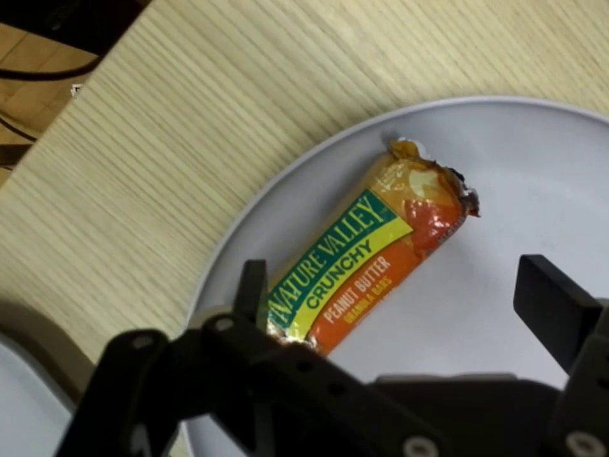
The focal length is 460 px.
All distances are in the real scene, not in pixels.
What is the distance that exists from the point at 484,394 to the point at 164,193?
0.163 m

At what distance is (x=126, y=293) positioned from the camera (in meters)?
0.221

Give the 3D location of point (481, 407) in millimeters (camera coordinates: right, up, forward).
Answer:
(33, -33, 87)

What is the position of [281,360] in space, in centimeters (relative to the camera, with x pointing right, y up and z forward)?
(-0.5, -2.6, 9.2)

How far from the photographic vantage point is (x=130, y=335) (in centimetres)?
10.8

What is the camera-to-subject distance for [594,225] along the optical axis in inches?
8.05

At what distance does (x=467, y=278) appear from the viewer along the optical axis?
211 millimetres

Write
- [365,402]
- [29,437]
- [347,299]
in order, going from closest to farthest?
[365,402], [347,299], [29,437]

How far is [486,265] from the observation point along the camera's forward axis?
210mm

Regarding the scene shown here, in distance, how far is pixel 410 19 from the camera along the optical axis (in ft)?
0.633

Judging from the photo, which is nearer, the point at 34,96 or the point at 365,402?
the point at 365,402

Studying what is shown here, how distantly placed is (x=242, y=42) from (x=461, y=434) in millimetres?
172

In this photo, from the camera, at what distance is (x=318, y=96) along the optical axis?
200 mm

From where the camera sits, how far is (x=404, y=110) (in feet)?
0.608

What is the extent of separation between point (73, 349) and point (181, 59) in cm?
14.8

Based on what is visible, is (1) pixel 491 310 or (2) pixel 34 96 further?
(2) pixel 34 96

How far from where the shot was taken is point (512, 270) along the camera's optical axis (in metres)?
0.210

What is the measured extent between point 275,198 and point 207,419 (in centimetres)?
11.2

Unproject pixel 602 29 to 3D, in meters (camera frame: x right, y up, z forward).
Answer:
(0.124, 0.083, 0.192)

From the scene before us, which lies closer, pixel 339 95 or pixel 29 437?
pixel 339 95

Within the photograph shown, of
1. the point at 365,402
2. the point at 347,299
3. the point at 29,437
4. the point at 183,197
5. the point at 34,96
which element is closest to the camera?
the point at 365,402

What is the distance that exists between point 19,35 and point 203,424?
0.980m

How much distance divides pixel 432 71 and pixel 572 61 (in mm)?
58
